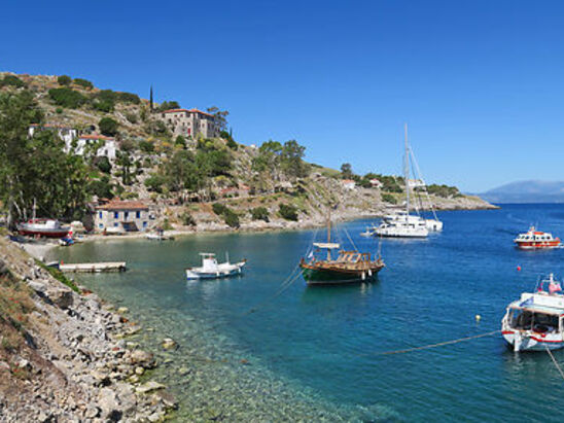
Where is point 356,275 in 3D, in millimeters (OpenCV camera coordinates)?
(8670, 7445, 47448)

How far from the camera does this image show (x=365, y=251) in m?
75.5

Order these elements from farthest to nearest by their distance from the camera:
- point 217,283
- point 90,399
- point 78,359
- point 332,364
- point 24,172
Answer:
1. point 24,172
2. point 217,283
3. point 332,364
4. point 78,359
5. point 90,399

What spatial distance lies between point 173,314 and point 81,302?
6.98 m

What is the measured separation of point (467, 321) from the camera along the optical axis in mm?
32853

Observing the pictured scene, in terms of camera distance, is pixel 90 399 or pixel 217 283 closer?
pixel 90 399

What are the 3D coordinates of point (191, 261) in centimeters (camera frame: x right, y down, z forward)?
(-1313, 738, 5908)

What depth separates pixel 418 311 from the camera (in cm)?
3606

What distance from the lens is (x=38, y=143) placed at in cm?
7569

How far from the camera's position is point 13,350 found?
17.1 m

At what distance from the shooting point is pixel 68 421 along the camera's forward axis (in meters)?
15.0

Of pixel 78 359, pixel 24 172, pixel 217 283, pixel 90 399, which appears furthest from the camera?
pixel 24 172

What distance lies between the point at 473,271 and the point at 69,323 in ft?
164

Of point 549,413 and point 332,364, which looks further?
point 332,364

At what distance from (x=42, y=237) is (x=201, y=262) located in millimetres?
33896

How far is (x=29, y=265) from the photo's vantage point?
104 ft

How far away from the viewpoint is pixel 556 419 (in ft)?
61.0

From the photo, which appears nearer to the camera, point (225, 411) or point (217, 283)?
point (225, 411)

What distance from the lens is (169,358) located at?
23710mm

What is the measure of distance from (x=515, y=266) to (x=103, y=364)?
58.9m

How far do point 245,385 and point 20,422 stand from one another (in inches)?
408

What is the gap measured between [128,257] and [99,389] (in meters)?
46.2

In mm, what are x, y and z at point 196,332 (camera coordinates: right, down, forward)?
(-6128, 8668, 28890)
